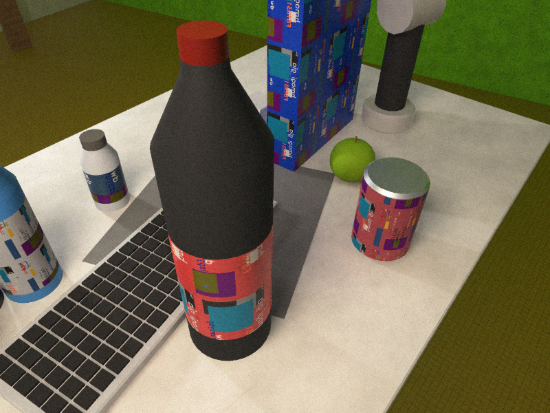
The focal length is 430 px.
closer to camera (the bottle near x=217, y=197 vs the can near x=389, y=208): the bottle
point x=405, y=242 camera distance: 511 mm
point x=520, y=266 camera range: 1514 mm
nearer item, point x=176, y=224 vs the keyboard near x=97, y=330: point x=176, y=224
point x=137, y=63 camera distance: 2679 mm
measured depth of point x=42, y=244: 460 mm
